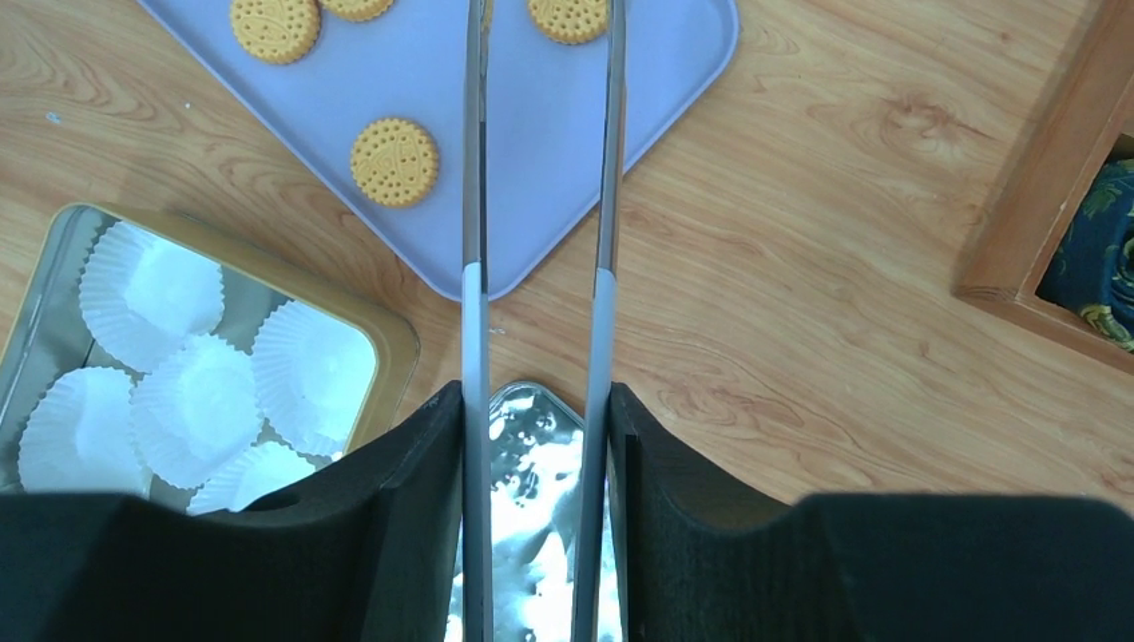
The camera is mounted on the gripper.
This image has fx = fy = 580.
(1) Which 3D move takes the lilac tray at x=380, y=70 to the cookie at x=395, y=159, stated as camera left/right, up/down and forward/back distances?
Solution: Right 10 millimetres, down 52 millimetres, back 6 millimetres
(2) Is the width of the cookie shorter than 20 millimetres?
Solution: No
